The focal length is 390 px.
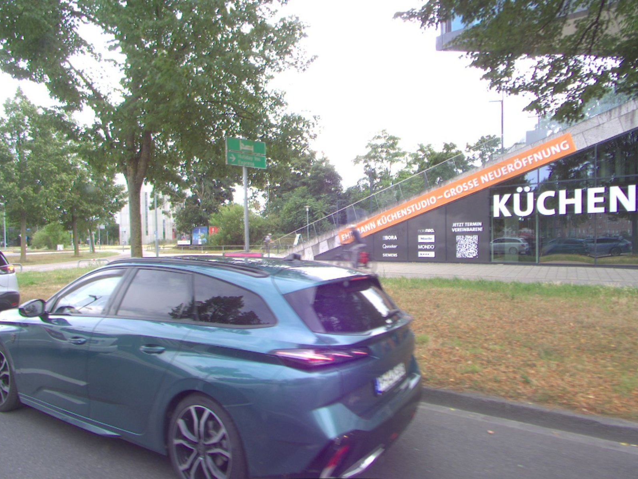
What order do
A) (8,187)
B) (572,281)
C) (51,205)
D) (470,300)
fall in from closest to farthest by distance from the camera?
(470,300)
(572,281)
(8,187)
(51,205)

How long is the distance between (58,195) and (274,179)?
100ft

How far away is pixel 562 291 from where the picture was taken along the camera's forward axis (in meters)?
9.10

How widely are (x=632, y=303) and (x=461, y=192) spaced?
35.5 feet

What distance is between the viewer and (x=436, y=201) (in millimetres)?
18878

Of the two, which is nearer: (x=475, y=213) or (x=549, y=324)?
(x=549, y=324)

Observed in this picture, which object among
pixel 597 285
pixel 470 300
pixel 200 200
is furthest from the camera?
pixel 200 200

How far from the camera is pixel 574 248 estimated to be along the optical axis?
15444 mm

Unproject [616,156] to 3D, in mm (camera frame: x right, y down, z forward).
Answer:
(17562, -4725, 22570)

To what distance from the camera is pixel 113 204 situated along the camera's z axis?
1571 inches

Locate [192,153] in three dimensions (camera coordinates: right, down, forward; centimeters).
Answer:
(-247, -163, 782)

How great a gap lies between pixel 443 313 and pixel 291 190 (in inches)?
2410

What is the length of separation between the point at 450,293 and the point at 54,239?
8475 centimetres

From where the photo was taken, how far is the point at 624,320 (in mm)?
6357

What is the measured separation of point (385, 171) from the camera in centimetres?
5271

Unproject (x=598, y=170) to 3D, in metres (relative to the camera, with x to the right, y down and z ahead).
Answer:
(17.51, -4.16, 23.96)

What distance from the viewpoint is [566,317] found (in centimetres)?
664

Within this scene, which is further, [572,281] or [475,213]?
[475,213]

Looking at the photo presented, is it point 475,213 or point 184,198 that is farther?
point 184,198

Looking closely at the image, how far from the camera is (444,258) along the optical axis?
61.2 ft

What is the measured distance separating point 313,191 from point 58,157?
1475 inches

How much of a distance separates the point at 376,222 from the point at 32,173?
24.4 metres

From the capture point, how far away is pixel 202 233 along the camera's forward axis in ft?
179
